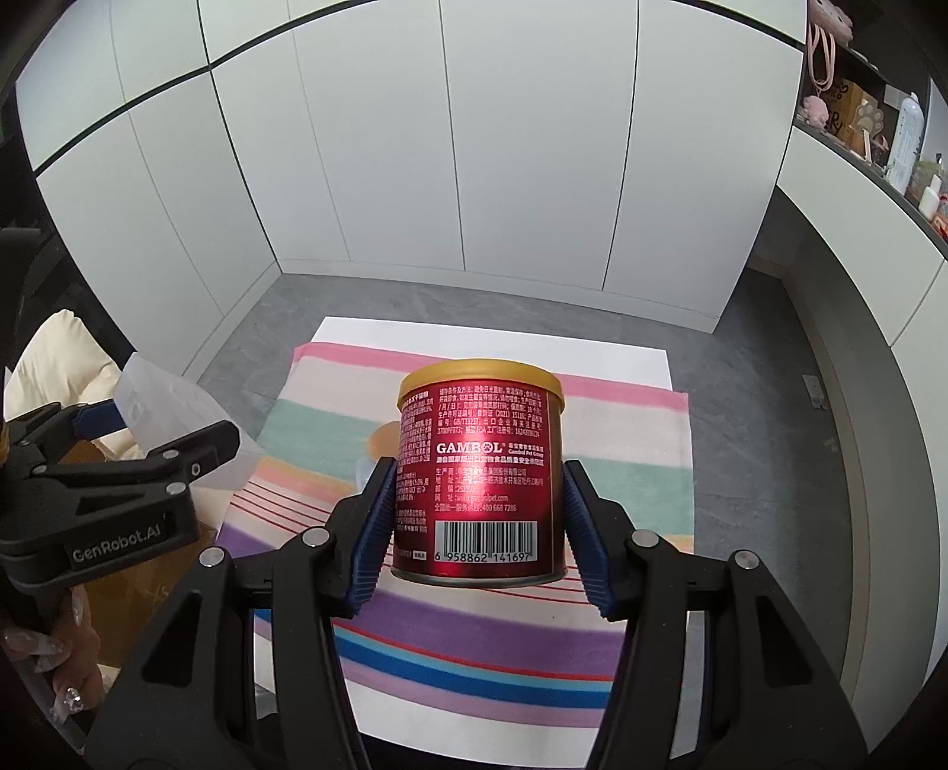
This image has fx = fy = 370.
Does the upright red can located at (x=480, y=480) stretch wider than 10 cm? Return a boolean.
False

